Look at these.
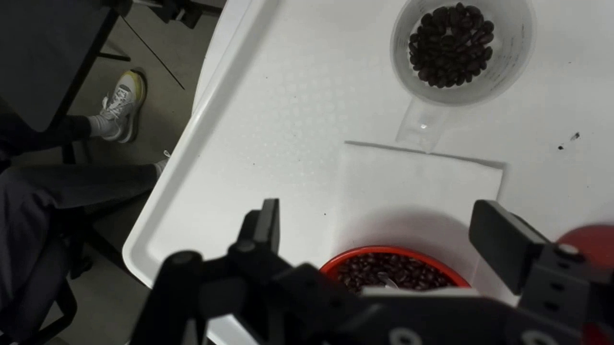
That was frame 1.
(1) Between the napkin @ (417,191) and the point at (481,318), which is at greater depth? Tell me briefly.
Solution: The napkin @ (417,191).
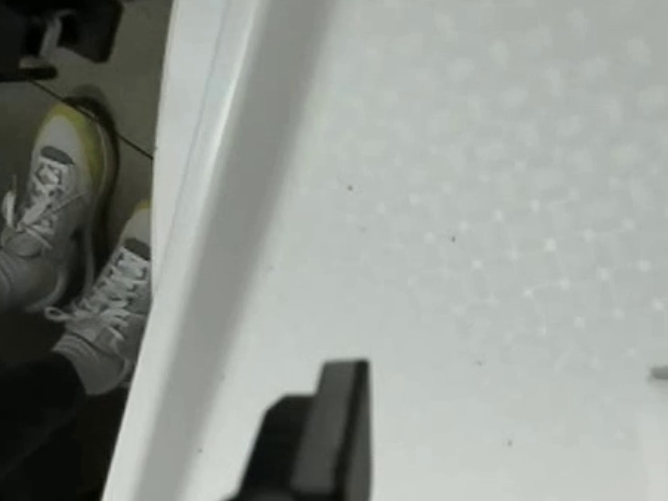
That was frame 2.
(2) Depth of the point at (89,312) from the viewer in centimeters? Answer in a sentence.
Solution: I'd say 150.2cm.
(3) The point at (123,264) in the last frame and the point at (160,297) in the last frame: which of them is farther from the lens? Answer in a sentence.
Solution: I think the point at (123,264) in the last frame.
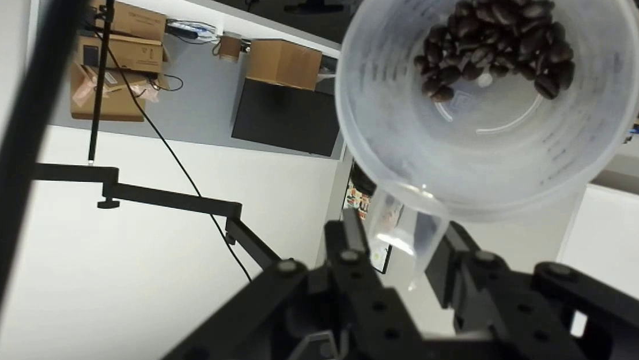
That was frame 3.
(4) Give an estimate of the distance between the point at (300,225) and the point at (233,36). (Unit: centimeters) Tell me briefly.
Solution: Around 154.4cm.
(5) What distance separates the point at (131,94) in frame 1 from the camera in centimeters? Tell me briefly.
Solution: 136.0cm.
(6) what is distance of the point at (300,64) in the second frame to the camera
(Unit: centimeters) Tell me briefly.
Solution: 32.2cm.
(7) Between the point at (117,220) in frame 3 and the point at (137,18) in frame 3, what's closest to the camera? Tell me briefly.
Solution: The point at (137,18) in frame 3, it seems.
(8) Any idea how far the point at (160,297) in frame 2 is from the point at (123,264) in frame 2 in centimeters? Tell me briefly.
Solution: Estimated: 116.3cm.
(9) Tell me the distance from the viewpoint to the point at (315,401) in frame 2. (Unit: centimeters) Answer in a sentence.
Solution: The point at (315,401) in frame 2 sits about 14.6cm away.
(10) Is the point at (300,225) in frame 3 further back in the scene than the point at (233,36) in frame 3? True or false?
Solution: true
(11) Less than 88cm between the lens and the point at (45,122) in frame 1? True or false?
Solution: true
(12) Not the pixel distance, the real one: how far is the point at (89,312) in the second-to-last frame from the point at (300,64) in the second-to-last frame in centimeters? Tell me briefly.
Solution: 122.9cm or so.
